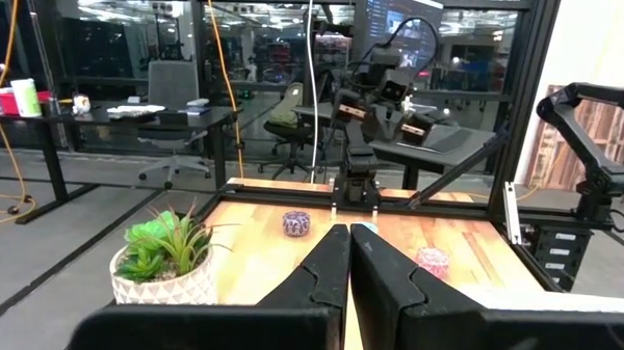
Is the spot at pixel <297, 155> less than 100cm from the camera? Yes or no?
no
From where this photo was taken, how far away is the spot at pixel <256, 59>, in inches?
140.4in
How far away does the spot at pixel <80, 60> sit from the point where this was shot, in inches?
140.9in
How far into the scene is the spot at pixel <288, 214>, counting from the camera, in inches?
30.9in
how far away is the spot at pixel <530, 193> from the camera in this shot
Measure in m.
3.227m
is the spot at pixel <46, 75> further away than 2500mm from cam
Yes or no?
yes
